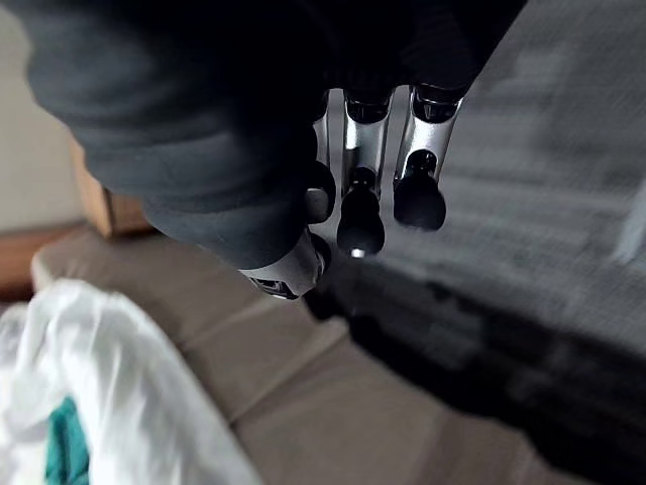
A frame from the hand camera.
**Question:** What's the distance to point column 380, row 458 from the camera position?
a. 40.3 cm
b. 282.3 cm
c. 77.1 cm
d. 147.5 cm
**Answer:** a.

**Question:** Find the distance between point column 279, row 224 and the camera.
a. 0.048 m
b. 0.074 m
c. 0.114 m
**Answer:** b.

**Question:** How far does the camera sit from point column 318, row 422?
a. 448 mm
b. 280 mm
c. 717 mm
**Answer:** a.

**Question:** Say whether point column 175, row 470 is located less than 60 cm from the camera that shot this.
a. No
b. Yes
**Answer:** b.

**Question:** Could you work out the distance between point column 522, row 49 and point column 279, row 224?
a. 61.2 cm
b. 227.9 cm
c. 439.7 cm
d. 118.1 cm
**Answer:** a.

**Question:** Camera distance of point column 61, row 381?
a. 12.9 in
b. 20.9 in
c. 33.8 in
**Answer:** b.

